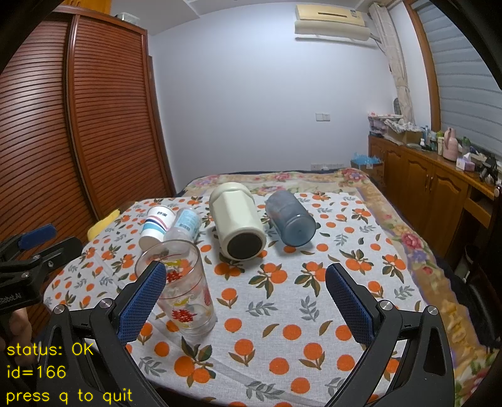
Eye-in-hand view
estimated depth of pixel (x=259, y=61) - 1.67 m
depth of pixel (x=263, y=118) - 1.99 m
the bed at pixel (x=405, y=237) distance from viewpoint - 0.60 m
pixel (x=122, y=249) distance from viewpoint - 0.35 m
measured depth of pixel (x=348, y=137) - 1.94 m
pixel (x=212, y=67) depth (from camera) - 1.76 m
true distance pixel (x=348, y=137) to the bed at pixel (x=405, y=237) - 1.72 m
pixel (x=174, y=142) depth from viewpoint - 2.25 m
